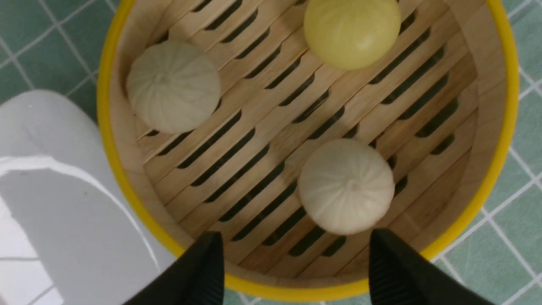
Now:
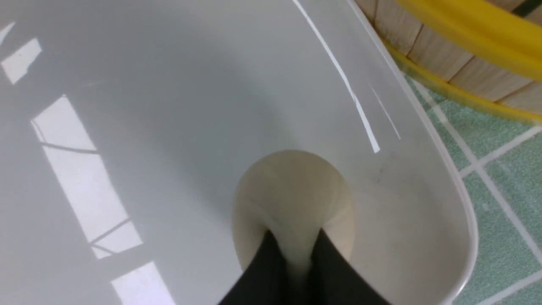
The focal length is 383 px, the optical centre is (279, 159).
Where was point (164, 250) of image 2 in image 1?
out of view
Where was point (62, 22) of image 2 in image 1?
out of view
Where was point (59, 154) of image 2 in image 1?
out of view
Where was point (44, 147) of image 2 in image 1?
out of view
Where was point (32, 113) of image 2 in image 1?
out of view
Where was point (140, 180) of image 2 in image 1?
out of view
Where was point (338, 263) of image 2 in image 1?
on the gripper
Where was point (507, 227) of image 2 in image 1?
out of view
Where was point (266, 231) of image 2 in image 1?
on the gripper
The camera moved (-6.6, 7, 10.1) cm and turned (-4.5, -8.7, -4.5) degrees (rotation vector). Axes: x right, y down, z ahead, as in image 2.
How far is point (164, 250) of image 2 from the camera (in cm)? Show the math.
In image 1: out of view, so can't triangulate
Depth ≈ 18.2 cm
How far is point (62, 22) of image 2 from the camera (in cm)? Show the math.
In image 1: out of view, so can't triangulate
Depth ≈ 19.9 cm
